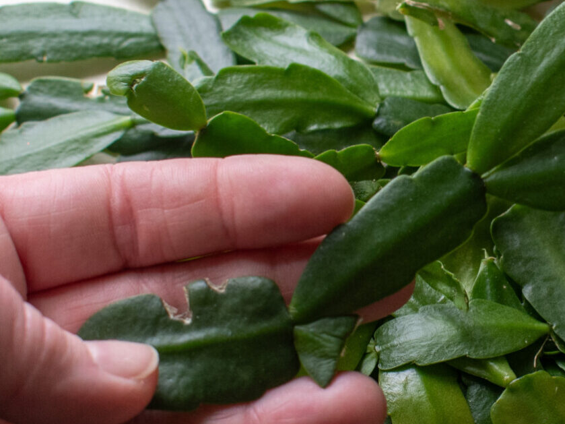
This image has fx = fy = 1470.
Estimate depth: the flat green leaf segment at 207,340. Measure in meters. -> around 0.342 meters
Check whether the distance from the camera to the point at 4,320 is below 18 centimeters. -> no
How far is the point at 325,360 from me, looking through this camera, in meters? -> around 0.341 meters
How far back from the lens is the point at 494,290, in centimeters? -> around 39.3 centimeters
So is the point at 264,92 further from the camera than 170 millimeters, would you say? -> yes
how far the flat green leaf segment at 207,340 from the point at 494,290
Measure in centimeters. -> around 8.7 centimeters
